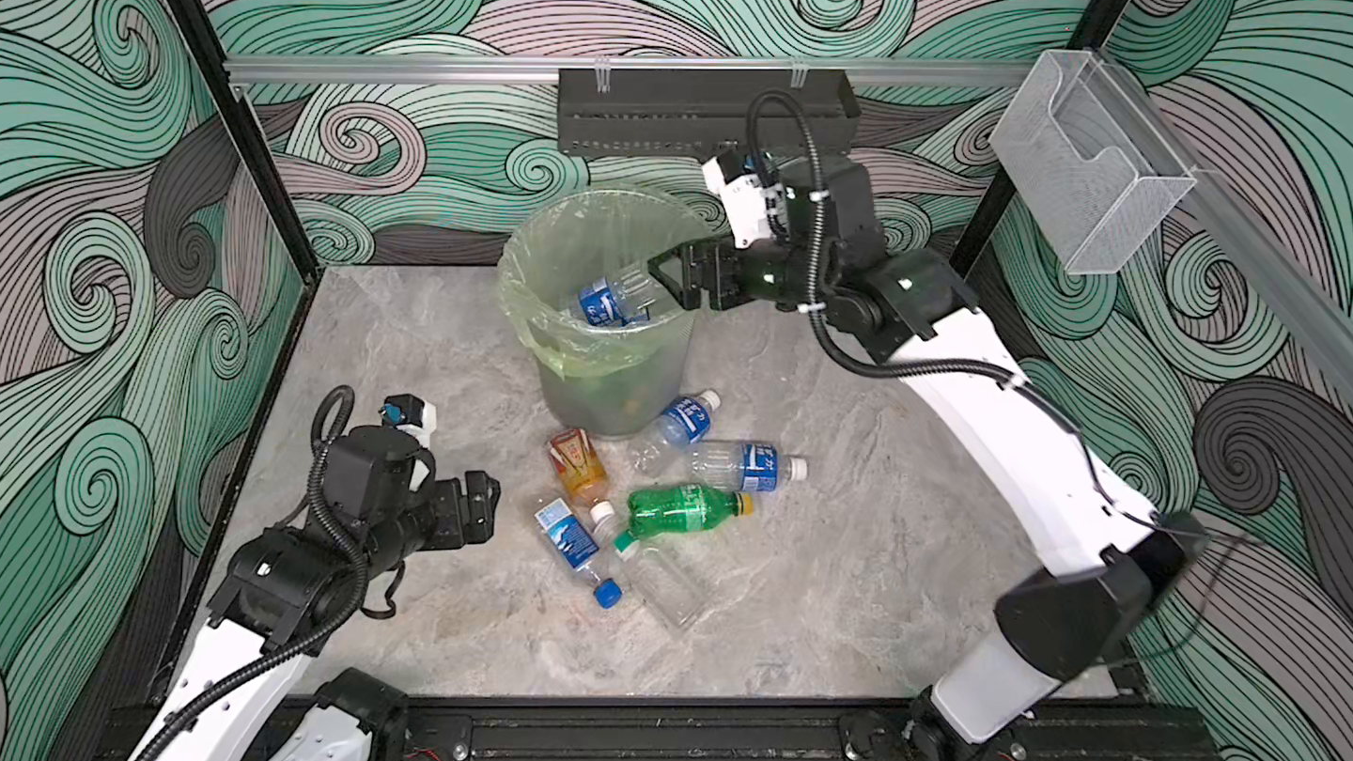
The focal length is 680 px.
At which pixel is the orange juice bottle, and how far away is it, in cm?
(583, 473), 91.7 cm
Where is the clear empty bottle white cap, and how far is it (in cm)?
(671, 589), 86.5 cm
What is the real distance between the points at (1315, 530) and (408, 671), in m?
0.953
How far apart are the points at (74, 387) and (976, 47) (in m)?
1.207
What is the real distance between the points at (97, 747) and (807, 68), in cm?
119.7
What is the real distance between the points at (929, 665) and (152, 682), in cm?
94.5
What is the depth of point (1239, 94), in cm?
72.7
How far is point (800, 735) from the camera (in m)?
0.774
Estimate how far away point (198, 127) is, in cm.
95.3
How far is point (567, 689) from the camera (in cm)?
79.4
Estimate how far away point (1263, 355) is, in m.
0.706
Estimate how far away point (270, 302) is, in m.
1.142
